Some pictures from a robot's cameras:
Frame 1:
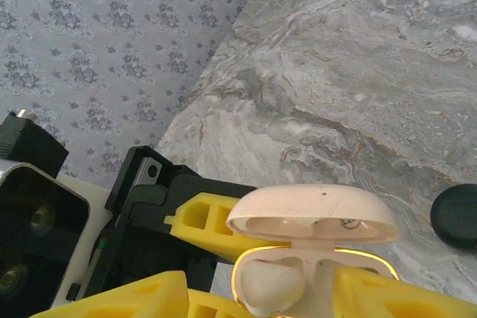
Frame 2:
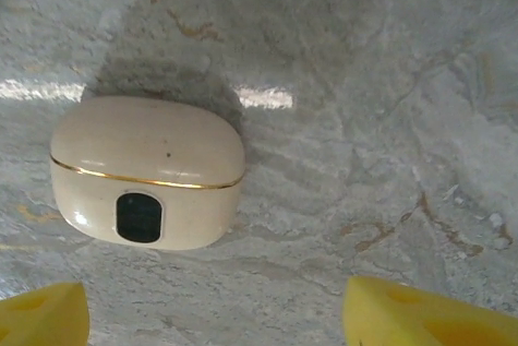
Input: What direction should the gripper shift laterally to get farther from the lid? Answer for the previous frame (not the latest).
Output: left
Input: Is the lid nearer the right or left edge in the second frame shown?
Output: left
